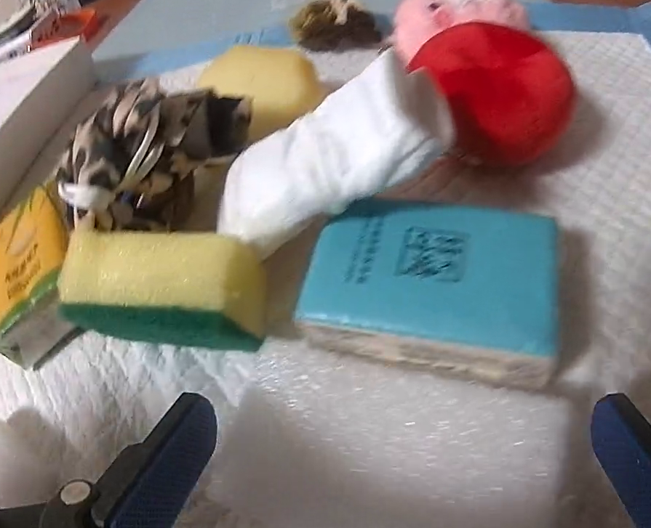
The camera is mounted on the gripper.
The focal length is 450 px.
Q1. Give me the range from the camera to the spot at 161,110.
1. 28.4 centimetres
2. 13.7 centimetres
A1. 2

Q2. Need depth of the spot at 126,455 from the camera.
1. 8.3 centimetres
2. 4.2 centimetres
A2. 1

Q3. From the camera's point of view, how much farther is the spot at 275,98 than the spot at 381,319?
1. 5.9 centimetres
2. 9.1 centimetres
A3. 1

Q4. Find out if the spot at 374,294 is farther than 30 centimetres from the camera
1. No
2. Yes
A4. 1

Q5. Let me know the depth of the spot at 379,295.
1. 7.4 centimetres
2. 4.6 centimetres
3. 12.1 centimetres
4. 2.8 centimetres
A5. 3

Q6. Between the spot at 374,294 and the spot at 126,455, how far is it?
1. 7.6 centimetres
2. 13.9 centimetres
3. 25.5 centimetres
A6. 1

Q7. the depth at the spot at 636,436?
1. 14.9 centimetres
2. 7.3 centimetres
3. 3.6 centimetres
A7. 2

